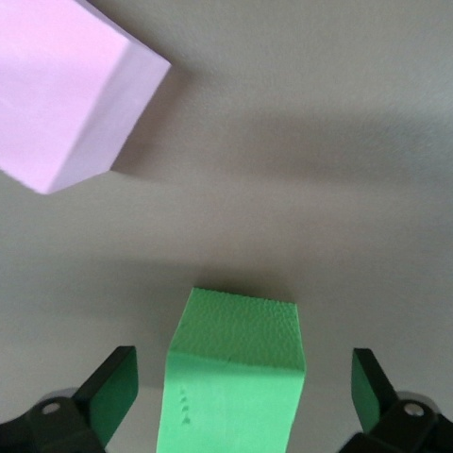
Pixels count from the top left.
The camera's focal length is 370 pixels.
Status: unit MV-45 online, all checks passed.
[request] What's the planar correction from the current tool axis to the loose pink block at (52, 85)? Answer in centimetres. Format: JSON Positive means right and up.
[reply] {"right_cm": -6.0, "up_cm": 11.3}
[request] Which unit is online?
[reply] MV-45
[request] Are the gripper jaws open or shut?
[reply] Open
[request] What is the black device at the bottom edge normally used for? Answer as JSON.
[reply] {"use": "gripping and picking up objects"}
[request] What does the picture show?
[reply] A green block sits between two black gripper jaws on a plain greyish surface, with a pale pink block at the upper left.
